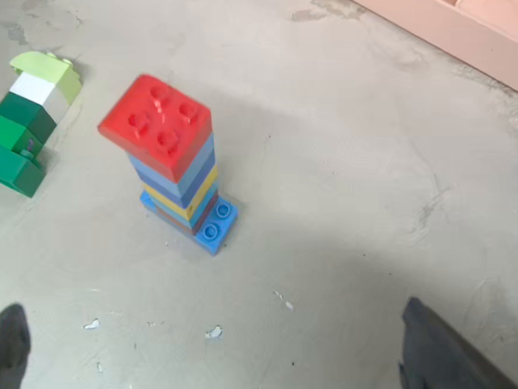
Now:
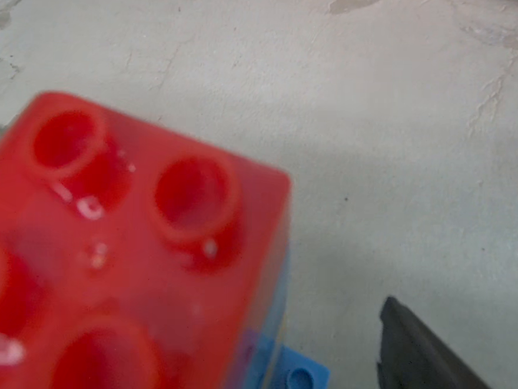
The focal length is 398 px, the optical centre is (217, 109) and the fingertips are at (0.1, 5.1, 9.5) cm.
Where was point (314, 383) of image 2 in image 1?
[228, 213]
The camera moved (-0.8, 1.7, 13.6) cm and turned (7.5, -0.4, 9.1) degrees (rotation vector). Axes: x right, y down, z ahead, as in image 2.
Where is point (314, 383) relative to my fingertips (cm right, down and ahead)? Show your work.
Match in image 1: (228, 213)
Lens distortion: small
Without the rotation = (228, 213) rotated by (-7.5, 0.4, -9.1) degrees = (253, 267)
Shift in y = 267 - 383 = -116 px
Pixels from centre = 267 - 109 = 158 px
Depth = (focal length × move down - pixels from centre × move ahead) / shift = (398 × 1.7 - 158 × 13.6) / (-116) = (676.6 - 2148.8) / (-116) = -1472.2 / (-116) = 12.7 cm
Right of the camera ≈ 3.1 cm
Down from the camera ≈ 8.2 cm
Offset = (right, down, depth) - fingertips = (3.1, 8.2, 12.7) - (0.1, 5.1, 9.5) = (3.0, 3.1, 3.2) cm
If I closed now, would that point be between the fingertips? no
